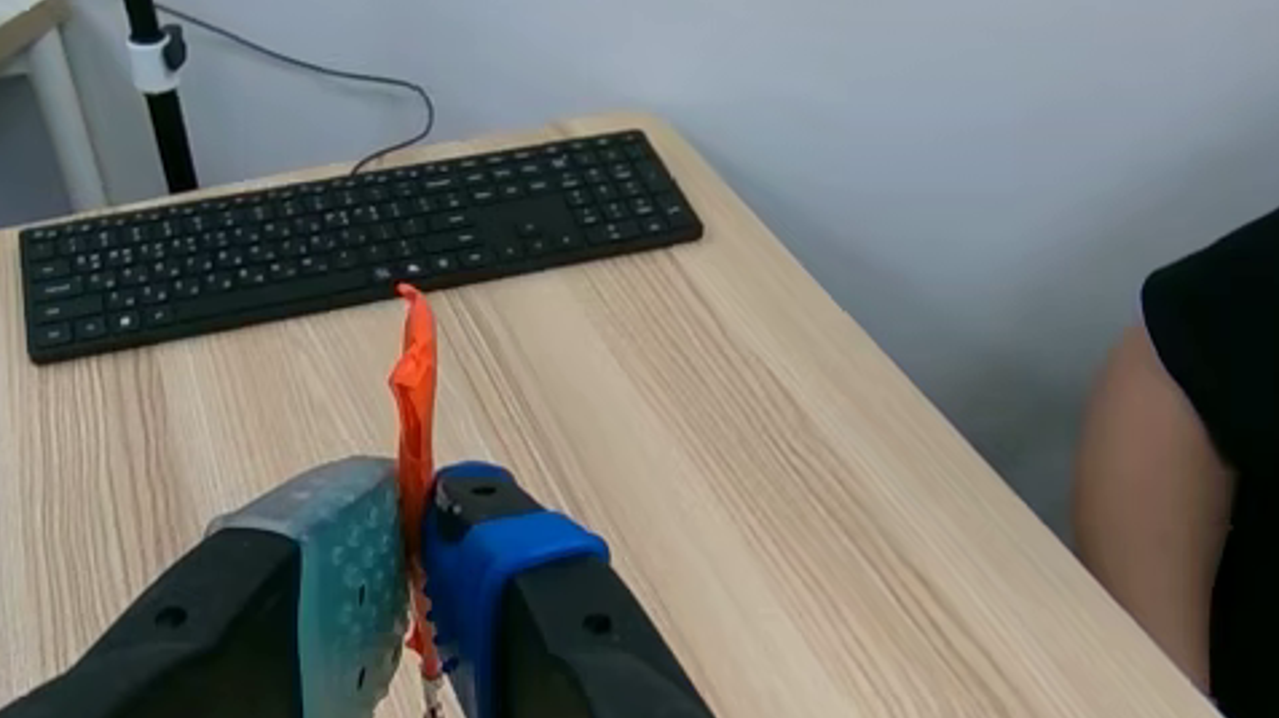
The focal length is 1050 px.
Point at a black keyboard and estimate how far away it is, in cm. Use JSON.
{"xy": [159, 274], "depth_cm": 62.7}
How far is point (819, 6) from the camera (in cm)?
69.8
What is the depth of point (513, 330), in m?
0.623
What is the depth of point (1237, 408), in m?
0.576
